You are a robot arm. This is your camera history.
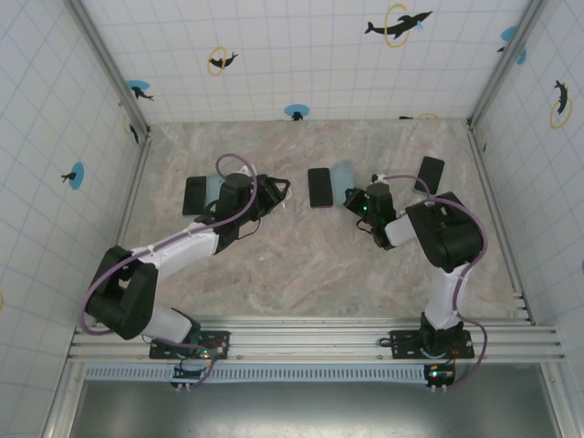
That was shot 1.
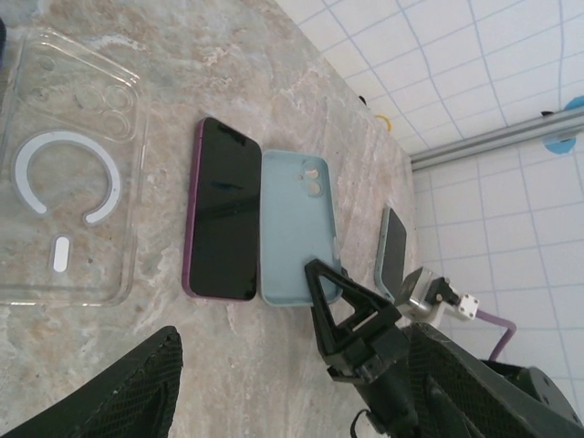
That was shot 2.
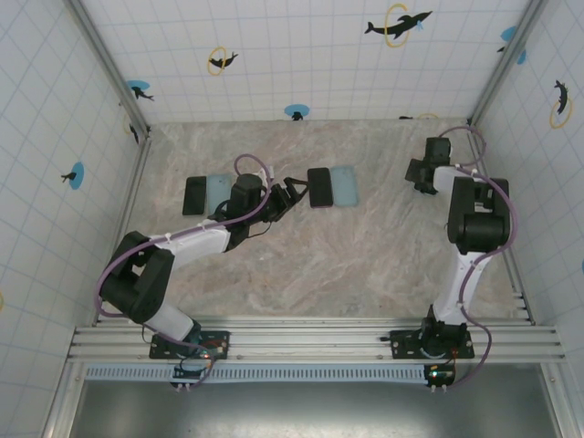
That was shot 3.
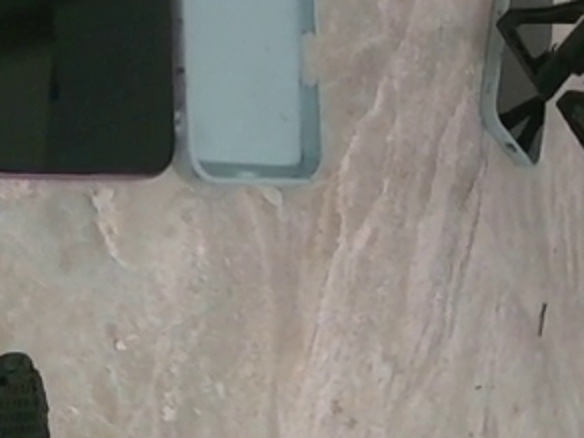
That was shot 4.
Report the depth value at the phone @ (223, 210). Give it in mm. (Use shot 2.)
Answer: Approximately 289 millimetres.
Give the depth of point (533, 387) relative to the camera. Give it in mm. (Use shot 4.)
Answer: Roughly 498 millimetres.
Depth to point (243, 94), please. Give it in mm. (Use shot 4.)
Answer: The camera is 300 millimetres from point (243, 94).
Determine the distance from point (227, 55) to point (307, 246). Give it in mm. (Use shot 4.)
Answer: The distance is about 84 millimetres.
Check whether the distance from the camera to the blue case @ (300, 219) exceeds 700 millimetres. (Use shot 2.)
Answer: nope
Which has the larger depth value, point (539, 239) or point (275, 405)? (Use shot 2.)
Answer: Point (539, 239) is more distant.
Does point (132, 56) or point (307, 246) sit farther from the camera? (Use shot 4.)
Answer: Point (307, 246), it's more distant.
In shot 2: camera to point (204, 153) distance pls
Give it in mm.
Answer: 284 millimetres.
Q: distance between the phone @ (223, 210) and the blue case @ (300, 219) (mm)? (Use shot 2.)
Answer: About 88 millimetres apart.
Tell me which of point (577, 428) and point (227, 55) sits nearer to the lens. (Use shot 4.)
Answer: Pretty sure it's point (227, 55).
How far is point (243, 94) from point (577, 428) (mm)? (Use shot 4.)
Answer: Around 389 millimetres, point to point.
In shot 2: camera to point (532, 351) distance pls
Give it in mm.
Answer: Estimated at 609 millimetres.
